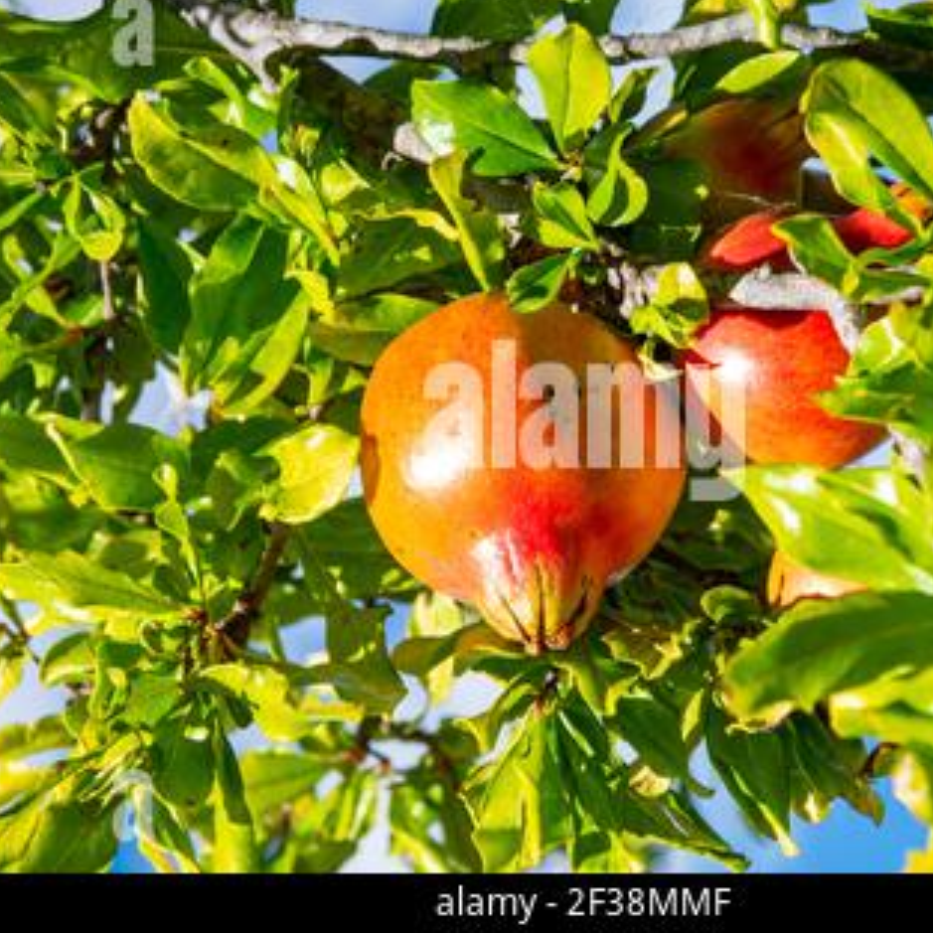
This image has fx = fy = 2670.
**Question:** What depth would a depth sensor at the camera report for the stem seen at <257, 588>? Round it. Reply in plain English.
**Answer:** The estimated depth of the stem seen at <257, 588> from the camera is 80cm.

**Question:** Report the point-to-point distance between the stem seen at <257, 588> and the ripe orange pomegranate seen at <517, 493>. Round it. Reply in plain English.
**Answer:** From the stem seen at <257, 588> to the ripe orange pomegranate seen at <517, 493> it is 14cm.

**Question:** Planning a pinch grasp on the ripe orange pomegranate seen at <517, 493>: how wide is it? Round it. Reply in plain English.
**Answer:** The real width of the ripe orange pomegranate seen at <517, 493> is roughly 8cm.

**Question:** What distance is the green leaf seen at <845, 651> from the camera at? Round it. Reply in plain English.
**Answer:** The green leaf seen at <845, 651> sits 58cm from the camera.

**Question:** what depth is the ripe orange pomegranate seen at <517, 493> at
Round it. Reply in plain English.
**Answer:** The ripe orange pomegranate seen at <517, 493> is at a depth of 69cm.

